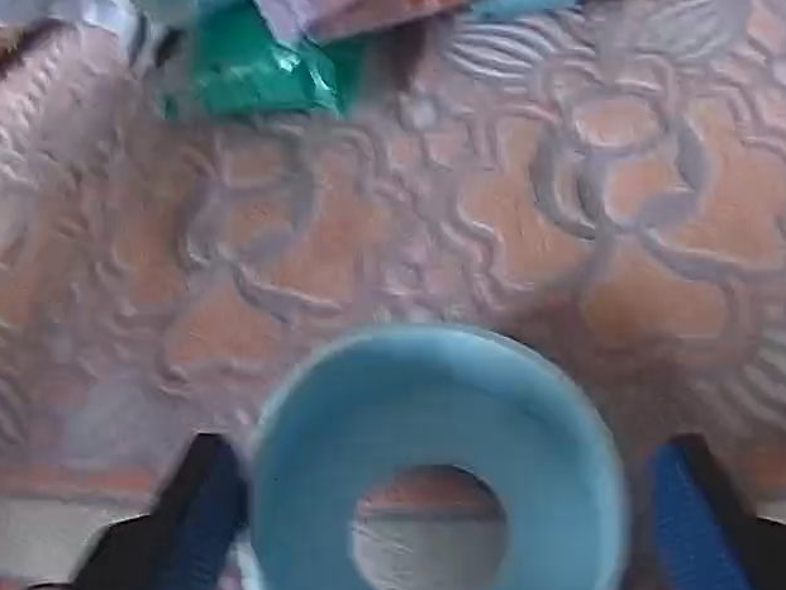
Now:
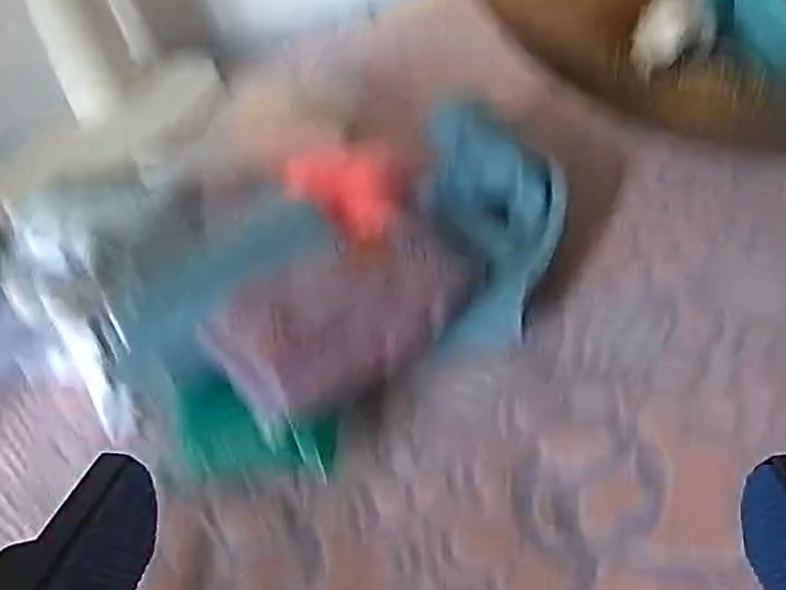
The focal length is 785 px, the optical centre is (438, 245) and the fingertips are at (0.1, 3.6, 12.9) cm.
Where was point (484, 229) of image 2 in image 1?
out of view
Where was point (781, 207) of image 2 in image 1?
out of view
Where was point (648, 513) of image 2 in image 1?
[681, 207]
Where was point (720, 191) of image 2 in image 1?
out of view
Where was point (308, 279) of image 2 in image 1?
out of view
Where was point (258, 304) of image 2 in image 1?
out of view
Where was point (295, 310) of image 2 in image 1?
out of view
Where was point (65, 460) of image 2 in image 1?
[78, 101]
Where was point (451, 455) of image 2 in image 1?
[476, 117]
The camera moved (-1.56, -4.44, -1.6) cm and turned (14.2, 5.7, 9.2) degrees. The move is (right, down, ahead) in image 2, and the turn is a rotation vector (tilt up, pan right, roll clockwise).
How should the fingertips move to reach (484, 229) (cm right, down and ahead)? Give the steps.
In image 1: out of view, so can't triangulate
Depth by eye ≈ 26.6 cm
Right of the camera = (x - centre x) × depth / focal length = (484 - 438) × 26.6 / 785 = 1.6 cm
Down from the camera = (y - centre y) × depth / focal length = (229 - 245) × 26.6 / 785 = -0.5 cm
Offset = (right, down, depth) - fingertips = (1.6, -0.5, 26.6) - (0.1, 3.6, 12.9) = (1.5, -4.1, 13.7) cm
Would the fingertips close on that exact spot? no
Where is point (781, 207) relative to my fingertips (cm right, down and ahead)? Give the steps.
In image 1: out of view, so can't triangulate
Depth by eye ≈ 25.8 cm
Right of the camera ≈ 12.1 cm
Down from the camera ≈ -1.4 cm
Offset = (right, down, depth) - fingertips = (12.1, -1.4, 25.8) - (0.1, 3.6, 12.9) = (12.0, -5.0, 12.9) cm
Would the fingertips close on that exact spot? no
